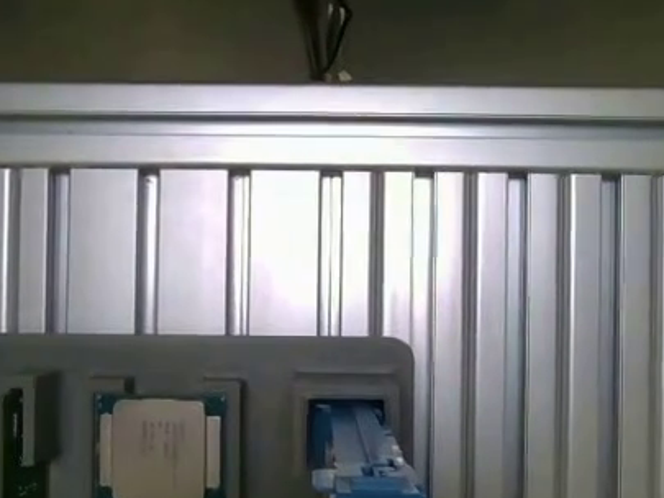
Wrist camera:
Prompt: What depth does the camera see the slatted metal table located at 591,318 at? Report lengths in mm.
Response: Around 274 mm

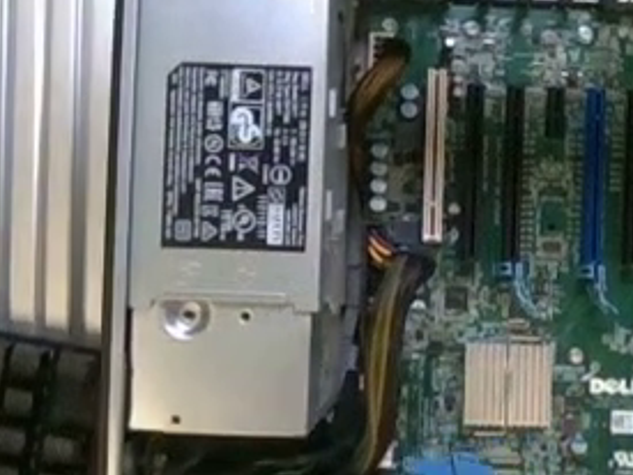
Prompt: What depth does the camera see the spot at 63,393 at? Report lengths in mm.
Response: Around 465 mm

